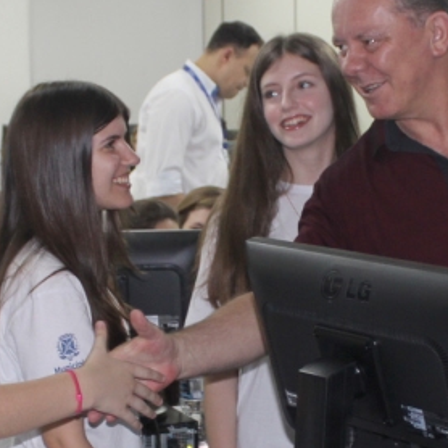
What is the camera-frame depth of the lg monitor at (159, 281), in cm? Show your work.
Opposite edges: (167, 229), (167, 332)
Physical size across the view ≈ 25.7 cm
Size in pixels = 332 − 229 = 103 px
Focal length ≈ 1180 px
Depth = focal length × physical size / size in pixels = 1180 × 25.7 / 103 = 294.4 cm
